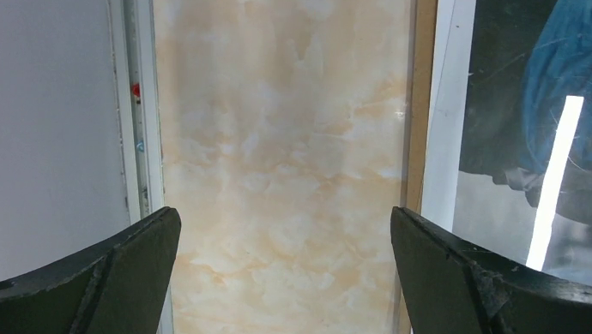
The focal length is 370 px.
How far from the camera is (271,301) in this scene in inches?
9.03

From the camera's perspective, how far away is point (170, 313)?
0.250m

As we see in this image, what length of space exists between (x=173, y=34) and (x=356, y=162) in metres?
0.120

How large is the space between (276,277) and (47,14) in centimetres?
19.2

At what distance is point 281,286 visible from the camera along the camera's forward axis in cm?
22.5

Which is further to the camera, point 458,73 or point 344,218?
point 344,218

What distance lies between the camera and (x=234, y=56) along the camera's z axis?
0.636 ft

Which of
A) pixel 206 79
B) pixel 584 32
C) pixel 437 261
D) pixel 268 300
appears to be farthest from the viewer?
pixel 268 300

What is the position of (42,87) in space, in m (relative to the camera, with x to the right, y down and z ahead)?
(-0.134, -0.042, 0.190)

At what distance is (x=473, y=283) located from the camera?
0.281 ft

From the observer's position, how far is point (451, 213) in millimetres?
192

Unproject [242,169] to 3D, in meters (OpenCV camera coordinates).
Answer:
(-0.031, 0.002, 0.210)

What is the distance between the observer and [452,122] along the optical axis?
181 millimetres

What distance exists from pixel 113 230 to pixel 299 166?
13.6cm

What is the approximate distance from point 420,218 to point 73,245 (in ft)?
0.650

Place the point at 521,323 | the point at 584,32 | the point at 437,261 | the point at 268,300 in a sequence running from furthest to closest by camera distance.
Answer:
1. the point at 268,300
2. the point at 584,32
3. the point at 437,261
4. the point at 521,323

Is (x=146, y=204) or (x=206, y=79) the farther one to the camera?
(x=146, y=204)

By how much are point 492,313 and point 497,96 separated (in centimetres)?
12.7

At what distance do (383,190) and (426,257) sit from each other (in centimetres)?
8.7

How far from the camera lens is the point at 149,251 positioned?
0.114 meters

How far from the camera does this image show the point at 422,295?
0.378ft

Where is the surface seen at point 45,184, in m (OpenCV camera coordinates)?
(-0.137, 0.010, 0.197)
